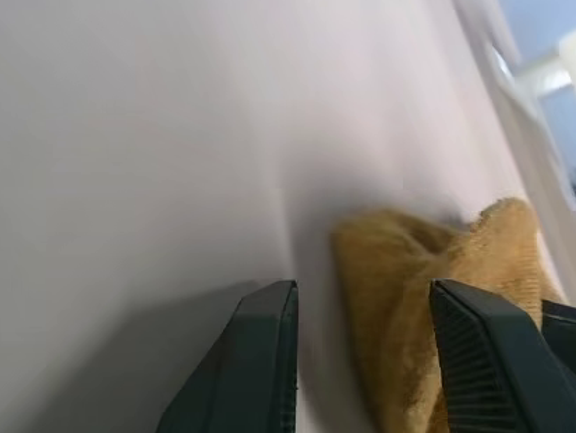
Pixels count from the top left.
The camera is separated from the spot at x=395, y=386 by 9.7cm.
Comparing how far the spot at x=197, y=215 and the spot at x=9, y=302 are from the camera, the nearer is the spot at x=9, y=302.
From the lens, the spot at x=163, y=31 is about 11.2cm away.
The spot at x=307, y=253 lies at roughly 12.2cm from the camera.
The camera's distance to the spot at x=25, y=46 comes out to 8.4cm.
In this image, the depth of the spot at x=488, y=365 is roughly 6.8cm.
